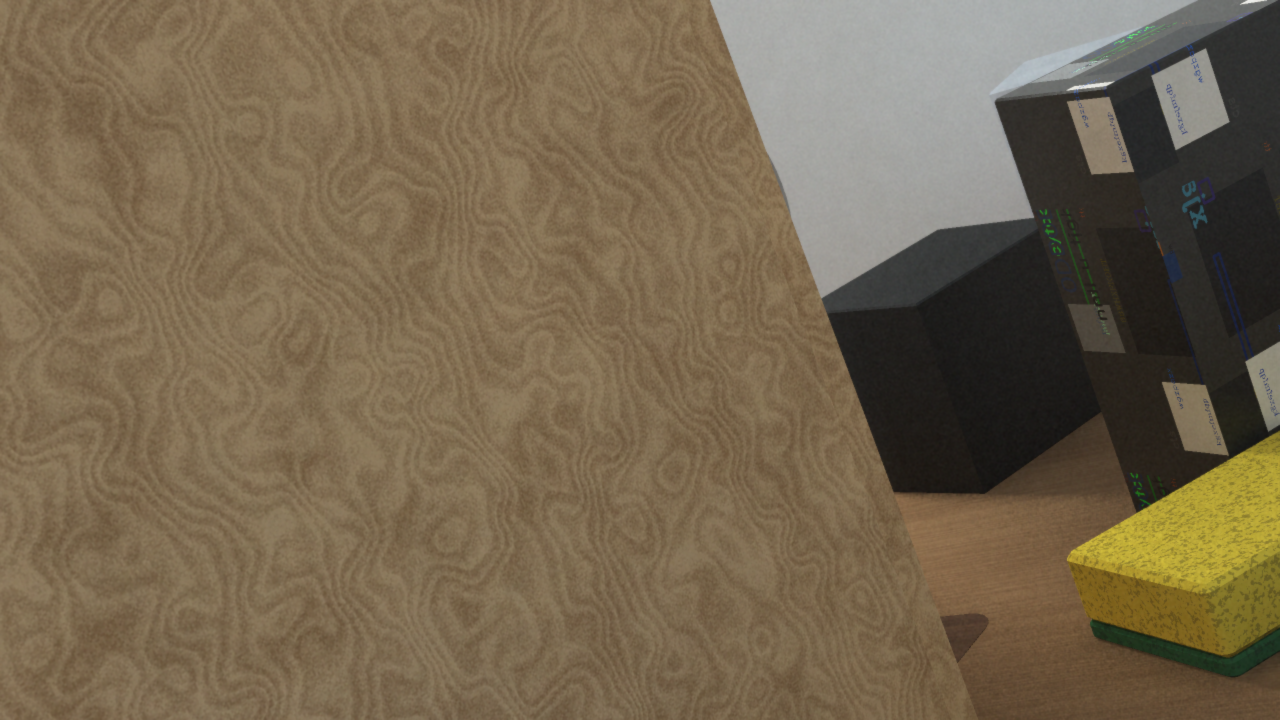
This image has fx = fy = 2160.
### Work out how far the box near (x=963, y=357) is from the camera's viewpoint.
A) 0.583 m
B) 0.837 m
B

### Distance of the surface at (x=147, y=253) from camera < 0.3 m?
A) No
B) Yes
A

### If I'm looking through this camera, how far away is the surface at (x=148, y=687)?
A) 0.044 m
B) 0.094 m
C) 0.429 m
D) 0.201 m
C

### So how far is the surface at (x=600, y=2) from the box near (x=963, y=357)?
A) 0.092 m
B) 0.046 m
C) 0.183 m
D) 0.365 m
D

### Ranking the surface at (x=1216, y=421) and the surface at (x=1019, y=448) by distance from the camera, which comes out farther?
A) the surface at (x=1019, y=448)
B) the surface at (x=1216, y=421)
A

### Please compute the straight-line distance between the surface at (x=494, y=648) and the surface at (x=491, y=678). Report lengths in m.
0.007 m.

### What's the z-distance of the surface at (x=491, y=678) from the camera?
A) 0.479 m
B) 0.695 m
A

